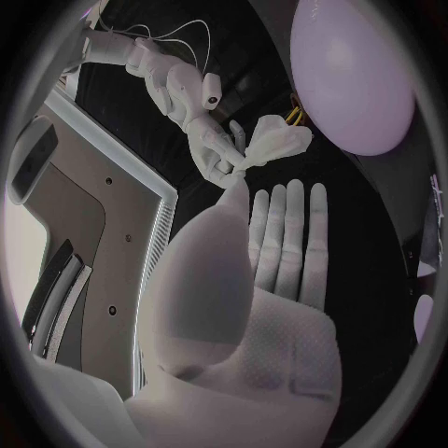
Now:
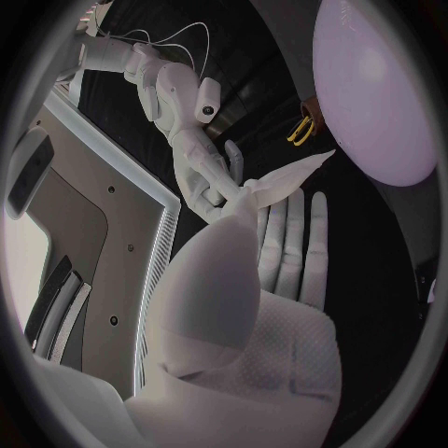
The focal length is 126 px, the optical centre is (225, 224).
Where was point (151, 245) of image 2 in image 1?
[148, 236]
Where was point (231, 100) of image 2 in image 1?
[228, 92]
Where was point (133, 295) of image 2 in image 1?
[130, 285]
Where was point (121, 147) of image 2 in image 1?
[118, 139]
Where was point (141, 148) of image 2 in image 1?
[138, 140]
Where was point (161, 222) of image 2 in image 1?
[159, 213]
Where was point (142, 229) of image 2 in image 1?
[139, 219]
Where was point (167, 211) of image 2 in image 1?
[164, 202]
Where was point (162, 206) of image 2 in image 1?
[159, 197]
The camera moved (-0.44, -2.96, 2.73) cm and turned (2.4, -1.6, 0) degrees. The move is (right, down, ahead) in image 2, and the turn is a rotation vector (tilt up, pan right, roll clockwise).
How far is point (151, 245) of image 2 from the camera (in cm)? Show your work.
In image 1: (148, 236)
Lens distortion: too large to triangulate
Depth by eye ≈ 124.5 cm
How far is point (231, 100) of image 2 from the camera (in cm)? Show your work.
In image 1: (228, 92)
Lens distortion: small
Corrected for the turn = (228, 92) rotated by (-2.4, 1.6, 0) degrees = (231, 102)
Disparity in y = 102 − 100 = 2 px, too small to triangulate
Depth by eye ≈ 88.3 cm
